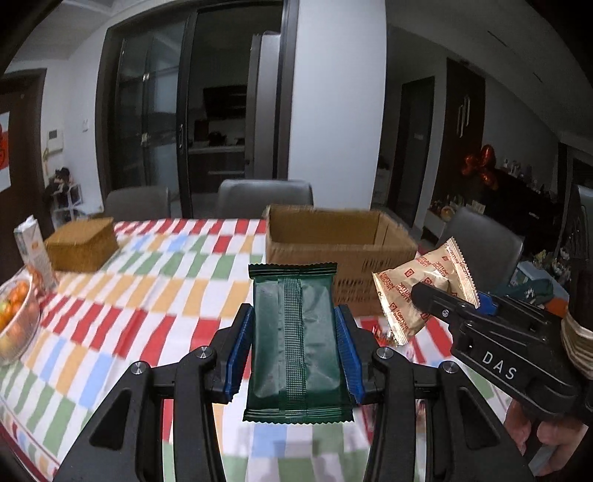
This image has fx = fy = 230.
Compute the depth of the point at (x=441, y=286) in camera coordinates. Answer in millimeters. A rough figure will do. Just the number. 152
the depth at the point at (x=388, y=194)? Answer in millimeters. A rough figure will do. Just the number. 3513
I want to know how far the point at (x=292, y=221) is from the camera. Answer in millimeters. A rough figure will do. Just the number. 440
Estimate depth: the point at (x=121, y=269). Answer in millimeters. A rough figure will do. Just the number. 463
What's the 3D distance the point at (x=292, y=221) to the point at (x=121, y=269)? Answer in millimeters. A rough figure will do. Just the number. 455
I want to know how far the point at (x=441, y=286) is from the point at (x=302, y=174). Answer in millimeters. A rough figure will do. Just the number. 1395
